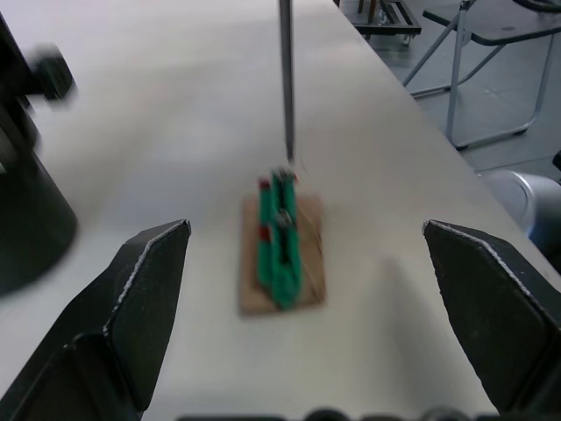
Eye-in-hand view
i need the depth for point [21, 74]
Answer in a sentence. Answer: I'd estimate 3.4 inches.
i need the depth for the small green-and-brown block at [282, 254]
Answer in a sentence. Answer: I'd estimate 4.1 inches.
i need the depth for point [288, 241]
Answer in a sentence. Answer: I'd estimate 4.2 inches.
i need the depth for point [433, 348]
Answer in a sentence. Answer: I'd estimate 3.8 inches.
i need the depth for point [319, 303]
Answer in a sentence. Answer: I'd estimate 4.2 inches.
